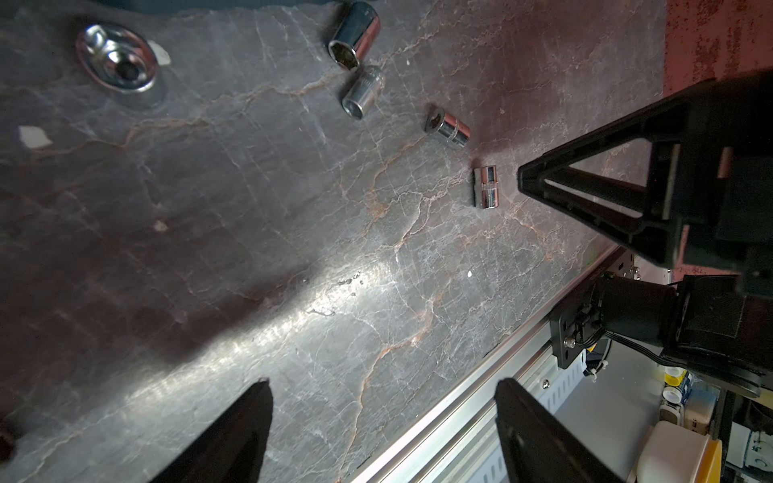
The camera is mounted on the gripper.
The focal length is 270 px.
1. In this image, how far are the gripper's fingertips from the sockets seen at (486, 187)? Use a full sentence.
From the end effector fingertips to the sockets seen at (486, 187) it is 159 mm.
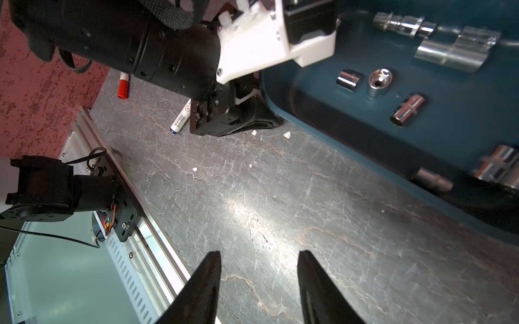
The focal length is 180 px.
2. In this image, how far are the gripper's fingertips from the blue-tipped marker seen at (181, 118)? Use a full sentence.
From the end effector fingertips to the blue-tipped marker seen at (181, 118) it is 276 mm.
